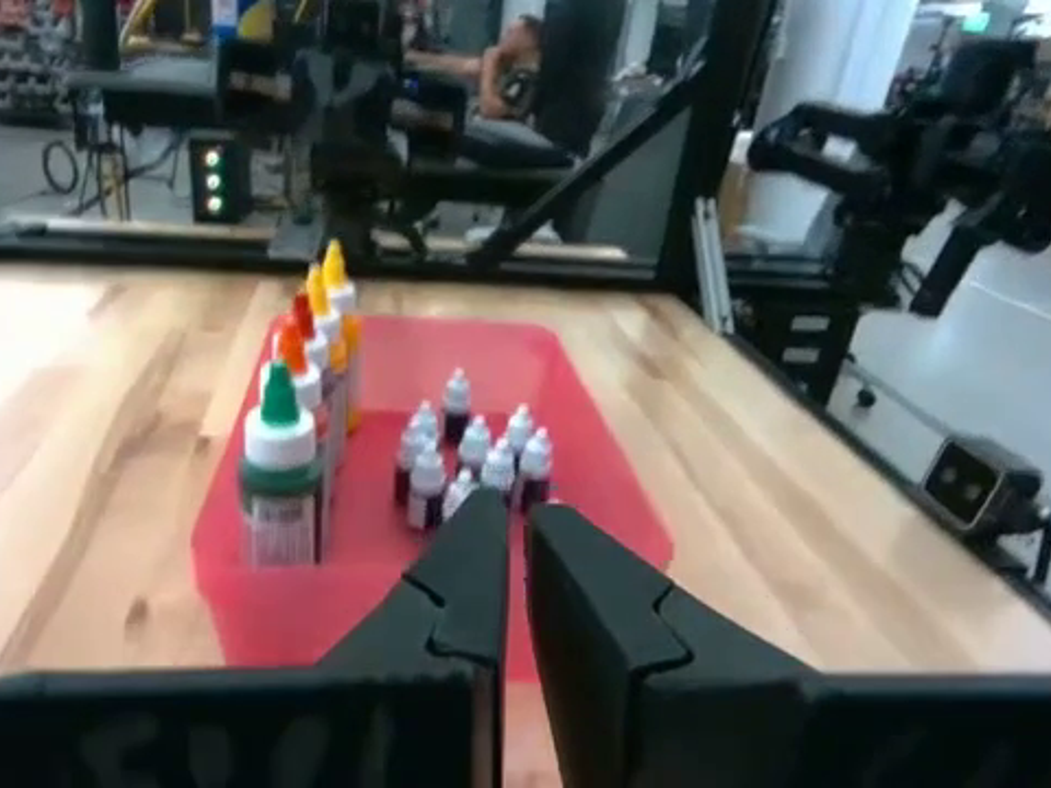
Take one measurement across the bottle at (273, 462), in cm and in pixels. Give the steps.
Actual size ≈ 2.9 cm
Endpoints: (241, 462), (318, 462)
Size in pixels = 318 - 241 = 77 px
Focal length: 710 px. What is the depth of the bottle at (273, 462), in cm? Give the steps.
Depth = focal length * actual size / size in pixels = 710 * 2.9 / 77 = 26.7 cm
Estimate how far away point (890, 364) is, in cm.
241.5
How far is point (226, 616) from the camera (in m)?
0.26
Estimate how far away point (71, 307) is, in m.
0.56
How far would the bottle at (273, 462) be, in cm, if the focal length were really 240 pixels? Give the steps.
Depth = focal length * actual size / size in pixels = 240 * 2.9 / 77 = 9.0 cm
